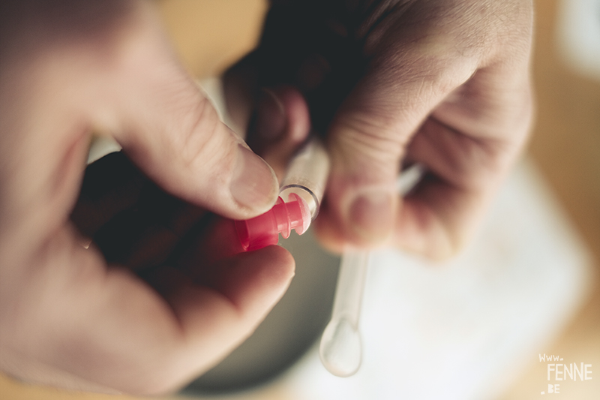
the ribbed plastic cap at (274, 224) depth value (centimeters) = 10
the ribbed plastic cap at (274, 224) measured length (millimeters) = 17
